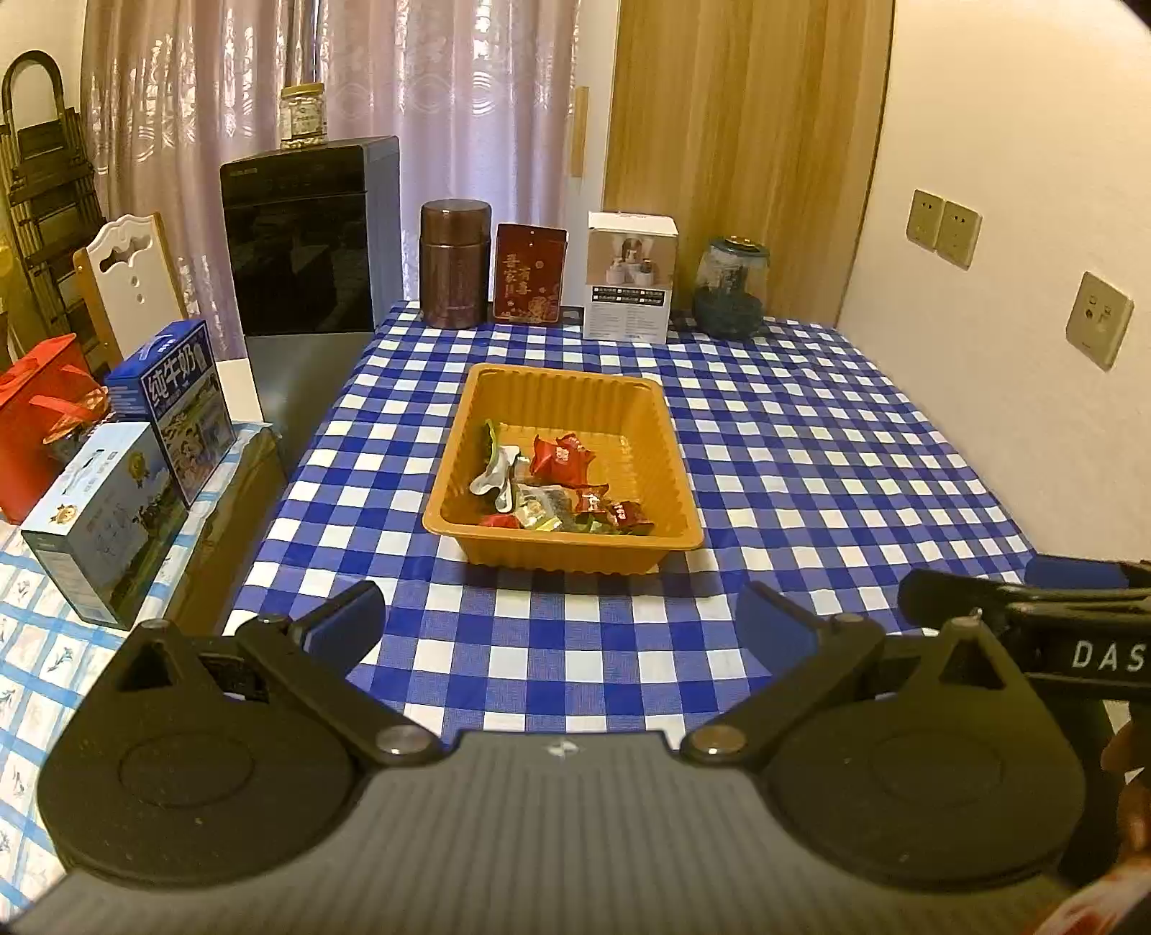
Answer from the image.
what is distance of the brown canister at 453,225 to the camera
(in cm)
74.9
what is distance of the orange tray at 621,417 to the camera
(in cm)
62.7
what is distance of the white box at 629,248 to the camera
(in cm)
75.1
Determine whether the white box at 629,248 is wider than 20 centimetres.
No.
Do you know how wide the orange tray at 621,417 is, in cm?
21.7
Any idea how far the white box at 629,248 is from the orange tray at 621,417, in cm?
29.2
